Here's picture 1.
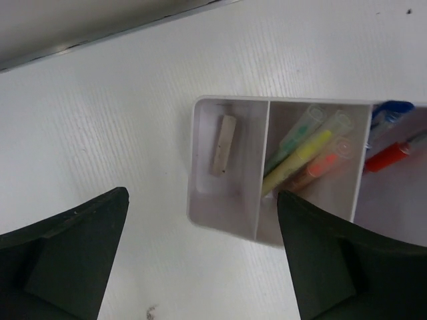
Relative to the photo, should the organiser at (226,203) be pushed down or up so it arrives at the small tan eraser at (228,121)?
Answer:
up
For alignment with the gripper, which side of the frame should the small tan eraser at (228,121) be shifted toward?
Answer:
left
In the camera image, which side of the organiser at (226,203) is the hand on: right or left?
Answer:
left
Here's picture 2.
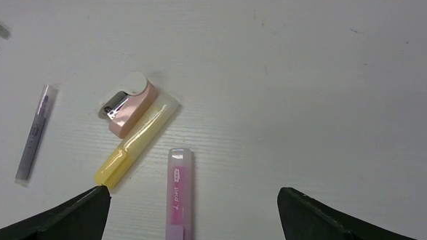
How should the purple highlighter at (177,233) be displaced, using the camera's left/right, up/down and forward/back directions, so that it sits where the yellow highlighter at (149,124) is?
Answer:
left 2.9 cm, up 10.1 cm and forward 3.2 cm
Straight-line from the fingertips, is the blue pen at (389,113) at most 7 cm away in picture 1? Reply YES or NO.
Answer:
NO
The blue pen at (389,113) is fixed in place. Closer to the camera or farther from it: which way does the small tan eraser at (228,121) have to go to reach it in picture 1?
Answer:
closer
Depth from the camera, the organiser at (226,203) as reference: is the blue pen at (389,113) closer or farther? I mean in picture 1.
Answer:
closer
